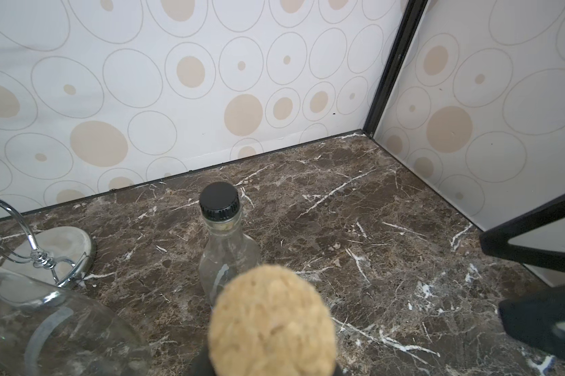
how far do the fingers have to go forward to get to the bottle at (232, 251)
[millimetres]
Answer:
about 94 mm
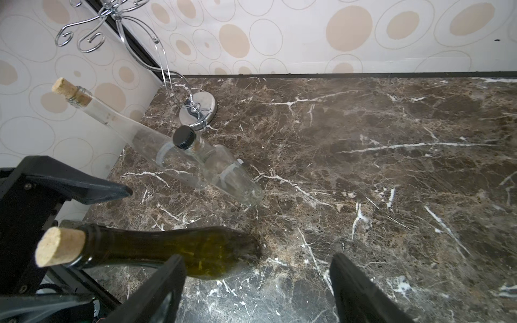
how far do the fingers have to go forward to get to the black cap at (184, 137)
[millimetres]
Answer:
about 152 mm
